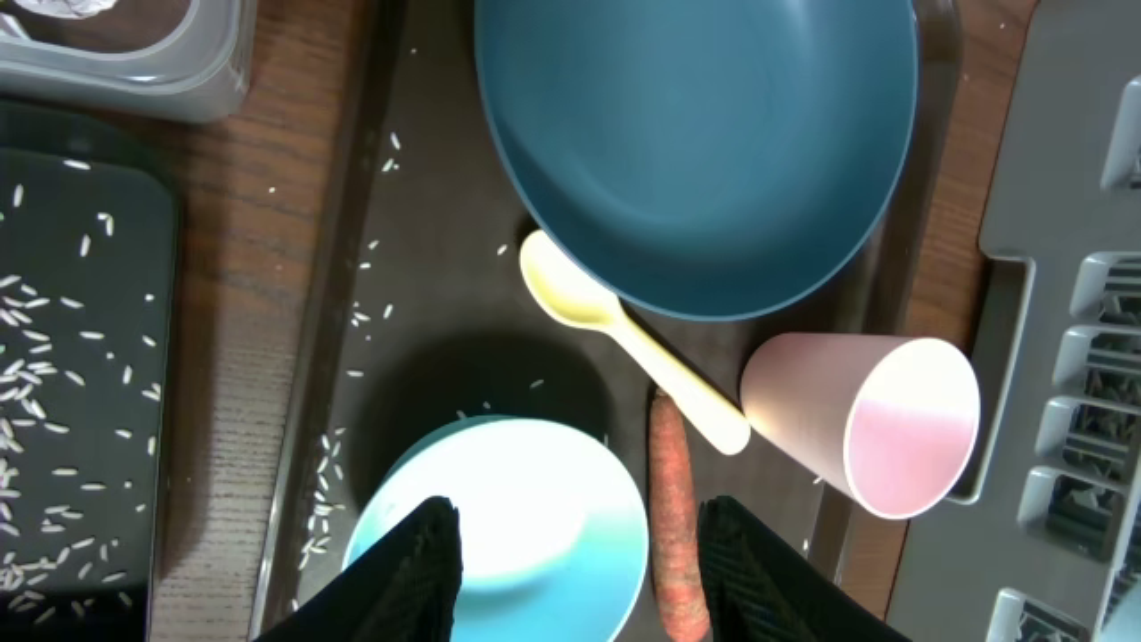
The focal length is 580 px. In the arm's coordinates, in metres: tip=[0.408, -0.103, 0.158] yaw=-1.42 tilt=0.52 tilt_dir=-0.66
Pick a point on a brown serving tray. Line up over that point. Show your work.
Brown serving tray: at (450, 357)
Spot straight below the gripper: (425, 362)
Offset right in the image ≈ 0.009 m
Offset up in the image ≈ 0.002 m
Image right, in the arm's axes = (cos(yaw), sin(yaw)) = (cos(-1.42), sin(-1.42)) = (0.150, -0.989)
Image up, in the arm's axes = (-sin(yaw), cos(yaw)) = (0.989, 0.150)
Move = offset right * image right + offset up * image up = 0.009 * (0.150, -0.989) + 0.002 * (0.989, 0.150) = (0.003, -0.009) m
Target = tip + move = (0.408, -0.103) + (0.003, -0.009) = (0.411, -0.112) m
Length of the move = sqrt(0.003^2 + (-0.009)^2) = 0.009 m
Already lined up (within 0.02 m)? 0.009 < 0.02, so yes
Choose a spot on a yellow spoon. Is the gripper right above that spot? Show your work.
Yellow spoon: at (583, 305)
Spot straight below the gripper: (425, 362)
Offset right in the image ≈ 0.067 m
Offset up in the image ≈ 0.023 m
Image right, in the arm's axes = (cos(yaw), sin(yaw)) = (cos(-1.42), sin(-1.42)) = (0.150, -0.989)
Image up, in the arm's axes = (-sin(yaw), cos(yaw)) = (0.989, 0.150)
Move = offset right * image right + offset up * image up = 0.067 * (0.150, -0.989) + 0.023 * (0.989, 0.150) = (0.033, -0.063) m
Target = tip + move = (0.408, -0.103) + (0.033, -0.063) = (0.441, -0.166) m
Length of the move = sqrt(0.033^2 + (-0.063)^2) = 0.071 m
Lined up (within 0.02 m)? 0.071 >= 0.02, so no
